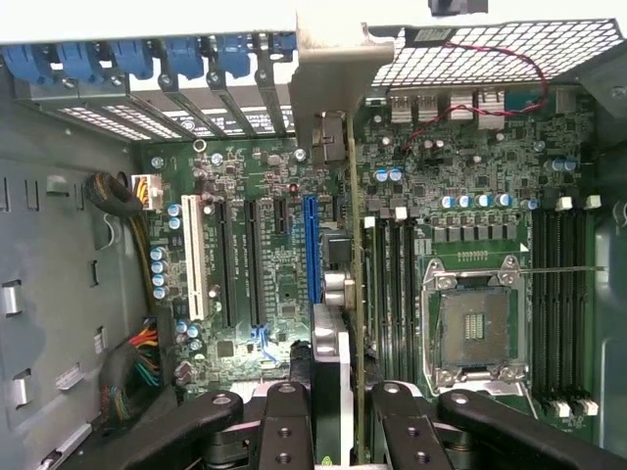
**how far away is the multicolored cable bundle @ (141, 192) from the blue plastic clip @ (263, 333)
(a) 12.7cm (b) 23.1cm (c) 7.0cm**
a

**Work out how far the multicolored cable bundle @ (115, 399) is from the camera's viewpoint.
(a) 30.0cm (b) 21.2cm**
b

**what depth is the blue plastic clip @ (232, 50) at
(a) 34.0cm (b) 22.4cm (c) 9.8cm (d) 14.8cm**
d

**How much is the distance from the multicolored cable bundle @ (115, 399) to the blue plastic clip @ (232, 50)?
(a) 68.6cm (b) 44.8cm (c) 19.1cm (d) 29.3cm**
c

